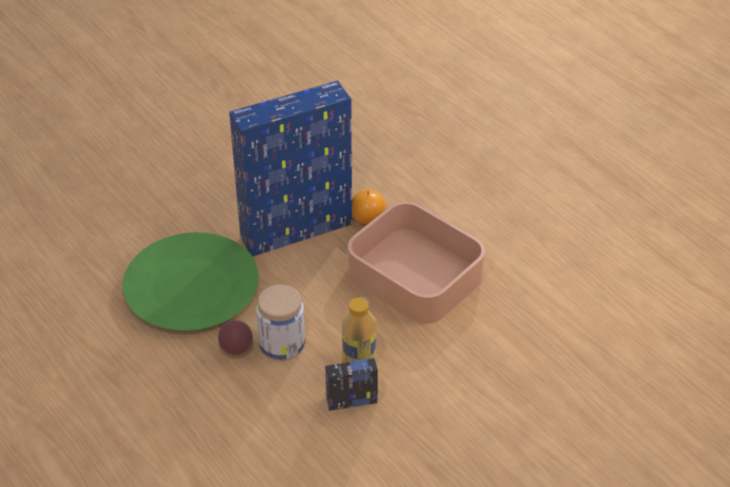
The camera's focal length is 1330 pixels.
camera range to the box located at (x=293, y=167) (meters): 2.23
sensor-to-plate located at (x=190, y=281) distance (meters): 2.28
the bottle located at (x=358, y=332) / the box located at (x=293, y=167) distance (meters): 0.33
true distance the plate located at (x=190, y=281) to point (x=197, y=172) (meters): 0.29
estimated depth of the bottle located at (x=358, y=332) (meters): 2.07
